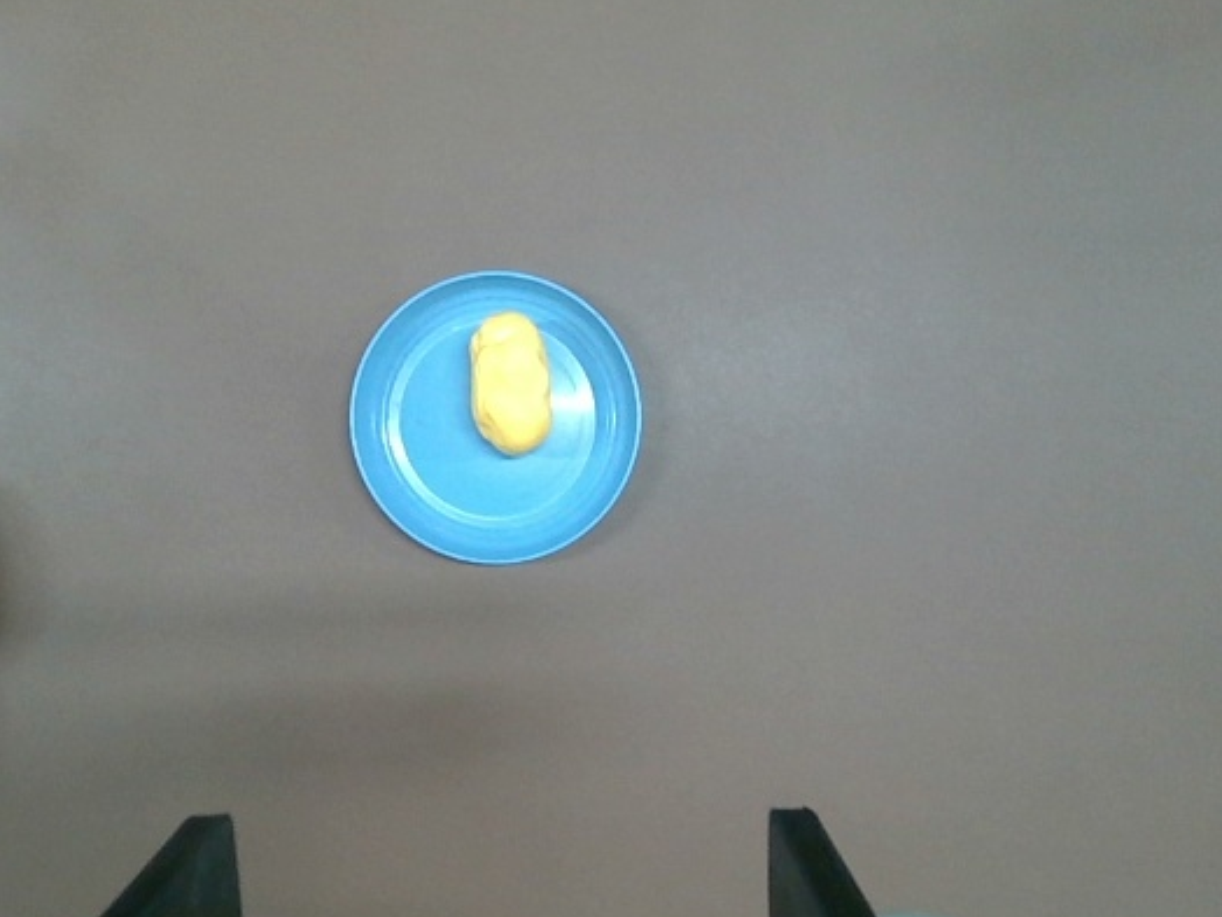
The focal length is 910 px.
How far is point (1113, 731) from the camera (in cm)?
63.8
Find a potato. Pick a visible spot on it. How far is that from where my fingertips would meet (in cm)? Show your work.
Where the fingertips would meet: pixel (503, 827), depth ≈ 16.4 cm
Potato: pixel (507, 386), depth ≈ 59.0 cm
Forward = object depth - fingertip depth = 59.0 - 16.4 = 42.6 cm
Right of the fingertips ≈ -2.6 cm
Down from the fingertips ≈ -13.3 cm
Distance = √(forward² + right² + down²) = √(42.6² + (-2.6)² + (-13.3)²) = 44.7 cm
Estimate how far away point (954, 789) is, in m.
0.641
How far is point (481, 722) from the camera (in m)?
0.642
